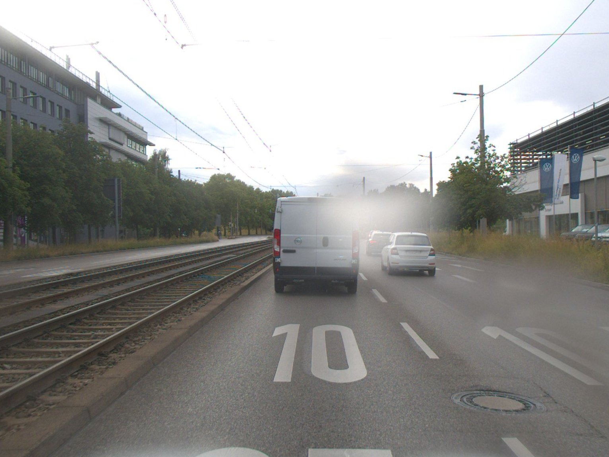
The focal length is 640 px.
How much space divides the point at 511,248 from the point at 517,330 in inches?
788

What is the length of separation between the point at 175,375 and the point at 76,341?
313 centimetres

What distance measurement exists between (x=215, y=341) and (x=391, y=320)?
3.55 meters

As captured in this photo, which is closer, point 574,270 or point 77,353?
point 77,353

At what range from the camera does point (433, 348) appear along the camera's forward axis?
8.38 metres

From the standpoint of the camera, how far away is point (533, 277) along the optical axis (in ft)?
68.6

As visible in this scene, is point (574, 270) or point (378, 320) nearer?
point (378, 320)

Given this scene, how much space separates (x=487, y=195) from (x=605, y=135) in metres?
39.7

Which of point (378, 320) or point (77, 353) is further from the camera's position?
point (378, 320)

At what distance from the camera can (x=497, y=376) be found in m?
6.77

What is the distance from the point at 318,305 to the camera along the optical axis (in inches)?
504

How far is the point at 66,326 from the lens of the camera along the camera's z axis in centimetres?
1048

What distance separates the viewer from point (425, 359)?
766 cm

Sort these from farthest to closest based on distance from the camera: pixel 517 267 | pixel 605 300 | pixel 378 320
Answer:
pixel 517 267 > pixel 605 300 > pixel 378 320

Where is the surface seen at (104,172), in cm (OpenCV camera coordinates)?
(-2030, -541, 6597)

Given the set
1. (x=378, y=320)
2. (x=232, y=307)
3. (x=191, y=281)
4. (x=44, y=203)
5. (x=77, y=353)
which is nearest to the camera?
(x=77, y=353)

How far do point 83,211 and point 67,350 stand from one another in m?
50.0

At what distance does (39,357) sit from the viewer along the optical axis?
8.29 metres

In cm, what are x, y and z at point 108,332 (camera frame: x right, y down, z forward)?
(-300, 151, 994)

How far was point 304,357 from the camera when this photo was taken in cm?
773

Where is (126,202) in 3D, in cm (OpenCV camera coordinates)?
(-1995, -280, 7266)

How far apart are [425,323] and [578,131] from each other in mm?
62337

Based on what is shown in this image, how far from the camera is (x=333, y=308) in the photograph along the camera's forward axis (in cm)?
1238
